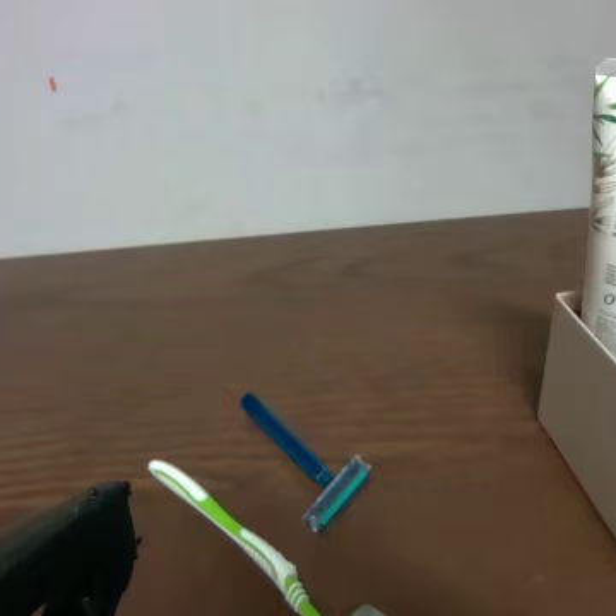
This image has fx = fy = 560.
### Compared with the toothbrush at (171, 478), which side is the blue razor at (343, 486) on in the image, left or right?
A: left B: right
B

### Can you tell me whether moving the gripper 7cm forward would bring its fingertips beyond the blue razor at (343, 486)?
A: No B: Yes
A

